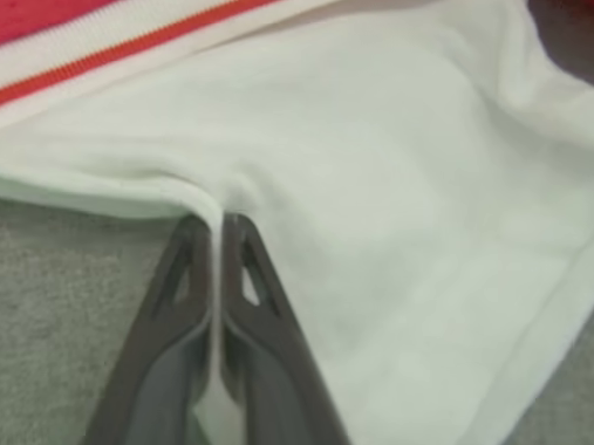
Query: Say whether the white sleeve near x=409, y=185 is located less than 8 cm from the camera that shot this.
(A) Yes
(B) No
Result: (B) No
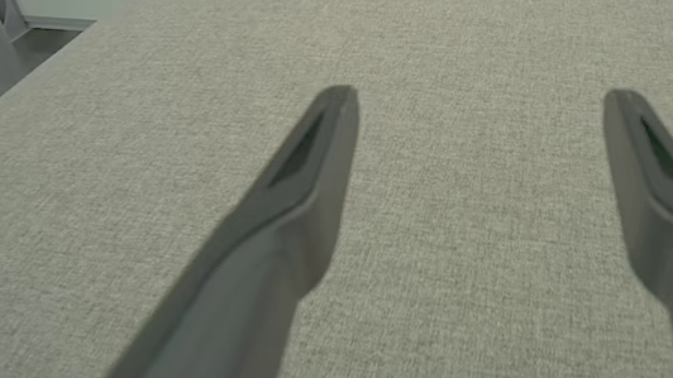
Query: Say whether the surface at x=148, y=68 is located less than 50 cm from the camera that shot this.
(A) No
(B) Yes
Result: (B) Yes
